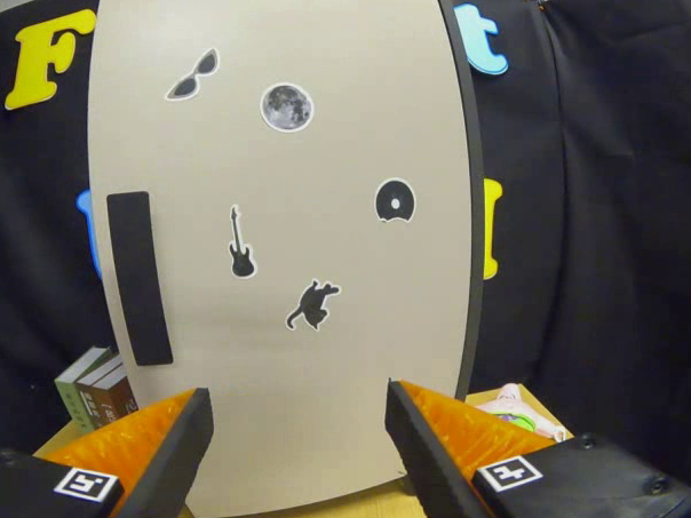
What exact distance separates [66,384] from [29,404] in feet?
2.00

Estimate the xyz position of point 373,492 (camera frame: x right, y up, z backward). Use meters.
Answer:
(0.070, -0.500, -0.572)

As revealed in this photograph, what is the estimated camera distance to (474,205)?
0.40 metres

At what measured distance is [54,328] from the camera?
2.569 feet

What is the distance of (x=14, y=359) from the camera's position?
71.0 cm

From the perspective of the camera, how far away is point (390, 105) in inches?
13.23

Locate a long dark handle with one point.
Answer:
(139,277)

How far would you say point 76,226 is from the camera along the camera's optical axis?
768 mm

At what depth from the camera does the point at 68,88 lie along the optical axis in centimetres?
68.9

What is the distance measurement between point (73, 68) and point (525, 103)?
135.2 centimetres

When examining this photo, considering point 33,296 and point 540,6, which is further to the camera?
point 540,6

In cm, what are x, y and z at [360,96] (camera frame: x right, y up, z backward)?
(1.9, 17.4, -32.2)

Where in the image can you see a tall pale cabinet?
(285,210)

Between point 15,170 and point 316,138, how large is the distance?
0.94 m

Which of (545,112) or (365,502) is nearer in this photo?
(365,502)

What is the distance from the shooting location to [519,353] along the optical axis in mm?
1203

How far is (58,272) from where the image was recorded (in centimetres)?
77.2

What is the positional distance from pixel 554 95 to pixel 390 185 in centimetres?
110.5

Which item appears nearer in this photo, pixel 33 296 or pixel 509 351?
pixel 33 296
